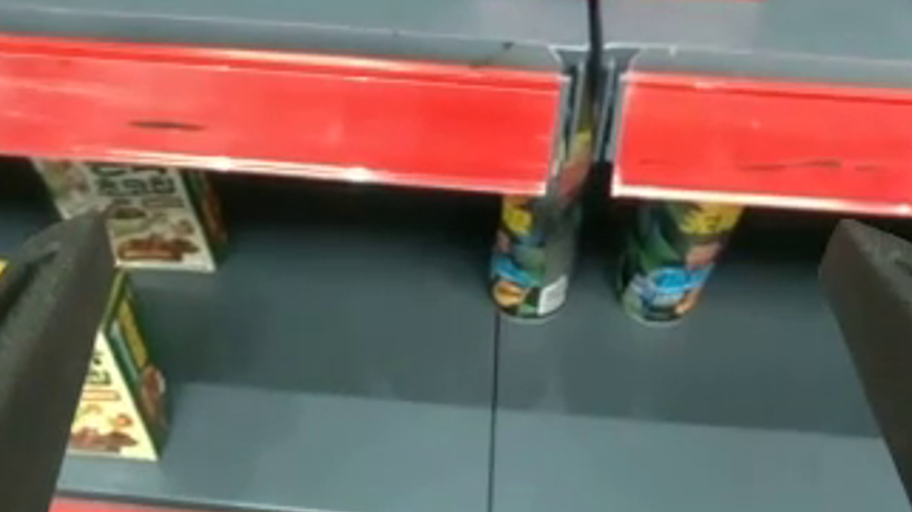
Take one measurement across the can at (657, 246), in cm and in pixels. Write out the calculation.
Real size ≈ 6.6 cm
Endpoints: (629, 232), (709, 273)
Apparent size = √((709 - 629)² + (273 - 232)²) = 90 px
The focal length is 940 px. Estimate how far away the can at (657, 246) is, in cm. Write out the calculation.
Distance = focal length × real size / apparent size = 940 × 6.6 / 90 = 68.9 cm
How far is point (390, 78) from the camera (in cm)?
29.7
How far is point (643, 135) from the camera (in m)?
0.301
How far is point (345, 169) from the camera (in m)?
0.313
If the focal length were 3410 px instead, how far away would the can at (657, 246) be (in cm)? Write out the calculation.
Distance = focal length × real size / apparent size = 3410 × 6.6 / 90 = 250.1 cm
